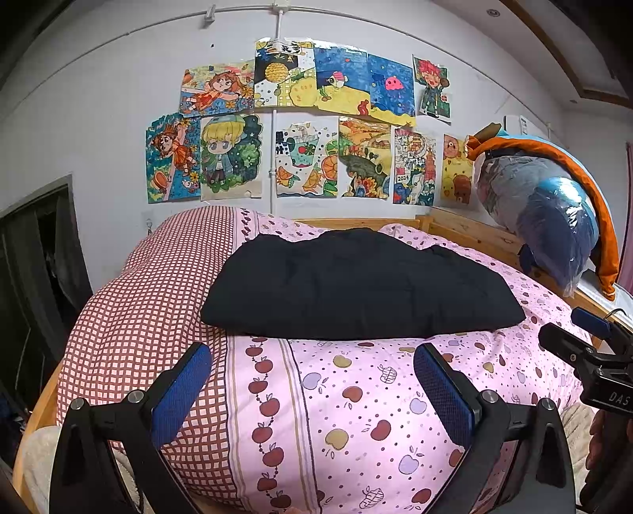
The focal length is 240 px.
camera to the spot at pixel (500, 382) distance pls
I'd say 205 millimeters.
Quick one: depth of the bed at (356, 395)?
204 millimeters, roughly.
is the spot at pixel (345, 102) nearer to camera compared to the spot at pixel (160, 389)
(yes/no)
no
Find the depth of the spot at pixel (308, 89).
Roughly 770 millimeters.
